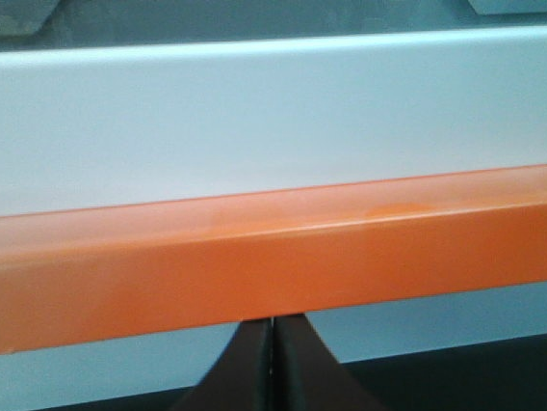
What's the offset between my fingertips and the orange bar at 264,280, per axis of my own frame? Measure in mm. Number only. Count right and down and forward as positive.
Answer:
-2, -20, -10
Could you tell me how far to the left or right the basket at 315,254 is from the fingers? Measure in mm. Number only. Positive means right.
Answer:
no basket in this image
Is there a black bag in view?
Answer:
no
